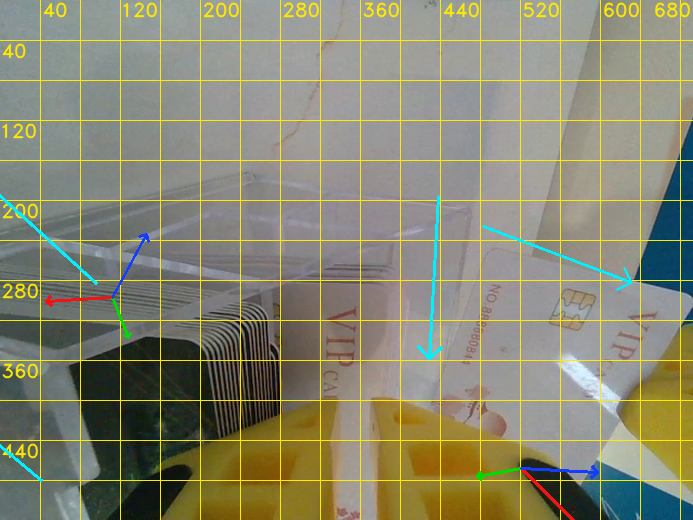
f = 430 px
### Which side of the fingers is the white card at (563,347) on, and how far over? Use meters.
right by 0.066

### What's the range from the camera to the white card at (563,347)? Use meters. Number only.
0.132

